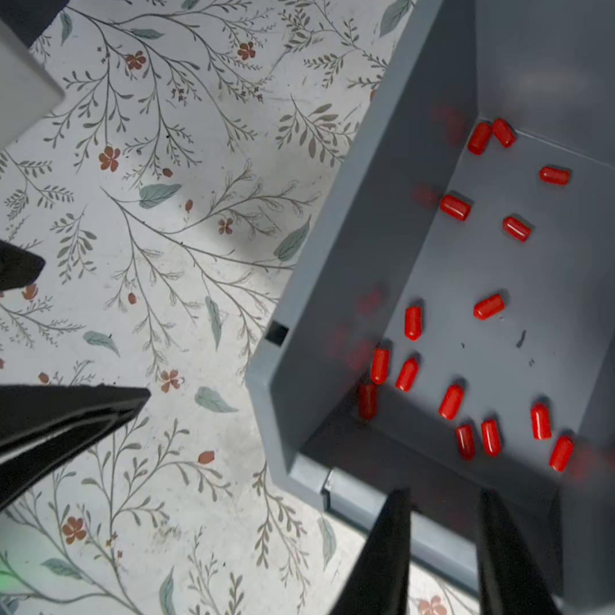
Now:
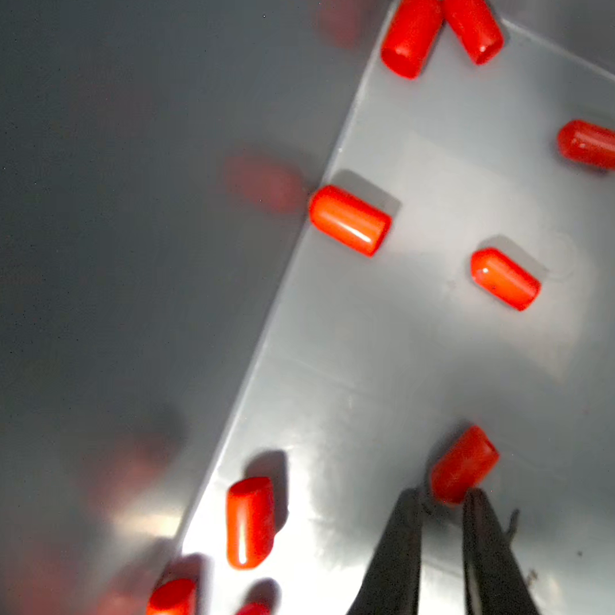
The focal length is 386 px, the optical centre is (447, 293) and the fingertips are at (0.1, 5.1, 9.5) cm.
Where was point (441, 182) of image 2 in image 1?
[490, 192]
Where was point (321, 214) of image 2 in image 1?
[444, 204]
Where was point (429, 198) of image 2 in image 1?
[485, 198]
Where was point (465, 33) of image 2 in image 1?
[500, 137]
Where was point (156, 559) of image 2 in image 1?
[375, 339]
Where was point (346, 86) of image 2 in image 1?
[453, 159]
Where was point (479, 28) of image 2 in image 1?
[506, 135]
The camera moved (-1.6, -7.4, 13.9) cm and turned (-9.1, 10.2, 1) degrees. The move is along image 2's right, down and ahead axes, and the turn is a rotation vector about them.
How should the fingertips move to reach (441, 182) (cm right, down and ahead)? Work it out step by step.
Match in image 1: (490, 192)
Lens distortion: small, but non-square pixels can throw off triangulation
Estimated depth ≈ 10.2 cm
Right of the camera ≈ -0.2 cm
Down from the camera ≈ -2.7 cm
From the fingertips = (right, down, depth) - fingertips = (-0.2, -2.7, 10.2) - (0.1, 5.1, 9.5) = (-0.3, -7.8, 0.7) cm
Between the fingers? no
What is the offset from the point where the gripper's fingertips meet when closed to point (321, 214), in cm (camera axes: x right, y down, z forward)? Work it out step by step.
Match in image 1: (444, 204)
Lens distortion: small, but non-square pixels can throw off triangulation
Estimated depth ≈ 9.2 cm
Right of the camera ≈ -3.0 cm
Down from the camera ≈ -1.7 cm
From the fingertips = (right, down, depth) - fingertips = (-3.0, -1.7, 9.2) - (0.1, 5.1, 9.5) = (-3.1, -6.8, -0.3) cm
Between the fingers? no
